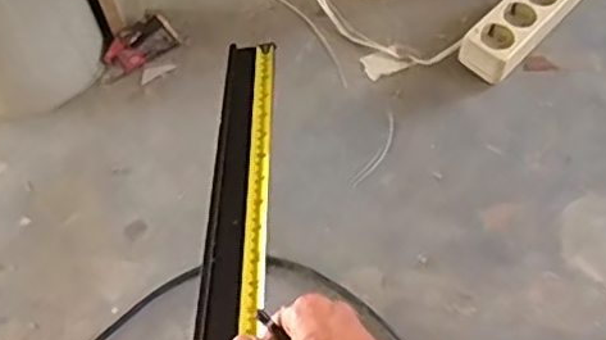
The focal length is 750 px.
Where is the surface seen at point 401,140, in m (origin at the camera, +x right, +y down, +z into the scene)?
(0.103, -0.031, 0.771)

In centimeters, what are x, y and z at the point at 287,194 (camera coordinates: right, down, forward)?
(-1.4, 2.3, 74.7)

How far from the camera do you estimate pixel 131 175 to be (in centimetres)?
79.4

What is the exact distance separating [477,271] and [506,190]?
9.5 centimetres

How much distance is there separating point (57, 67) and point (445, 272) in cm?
47.6

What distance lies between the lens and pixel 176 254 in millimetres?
724

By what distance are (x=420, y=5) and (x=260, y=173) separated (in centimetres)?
35.9

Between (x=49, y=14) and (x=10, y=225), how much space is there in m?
0.220

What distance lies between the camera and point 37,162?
81.4 cm

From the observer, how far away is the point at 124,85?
873 millimetres

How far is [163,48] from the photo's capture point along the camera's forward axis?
895 mm

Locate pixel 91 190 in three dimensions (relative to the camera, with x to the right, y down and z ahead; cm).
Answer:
(-21.6, 1.9, 78.6)

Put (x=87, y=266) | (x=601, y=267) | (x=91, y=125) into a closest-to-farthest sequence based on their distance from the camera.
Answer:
(x=601, y=267), (x=87, y=266), (x=91, y=125)

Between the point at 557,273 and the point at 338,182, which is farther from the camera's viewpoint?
the point at 338,182

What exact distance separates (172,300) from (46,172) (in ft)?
0.709

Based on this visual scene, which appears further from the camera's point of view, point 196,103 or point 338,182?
point 196,103

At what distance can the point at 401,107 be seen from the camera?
2.623 feet

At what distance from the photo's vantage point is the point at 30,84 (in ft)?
2.716

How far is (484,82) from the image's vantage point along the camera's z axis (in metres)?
0.796

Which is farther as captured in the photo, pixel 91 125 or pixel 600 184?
pixel 91 125

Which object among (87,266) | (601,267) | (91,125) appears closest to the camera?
(601,267)

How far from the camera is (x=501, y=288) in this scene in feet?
2.157

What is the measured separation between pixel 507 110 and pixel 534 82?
5.4cm
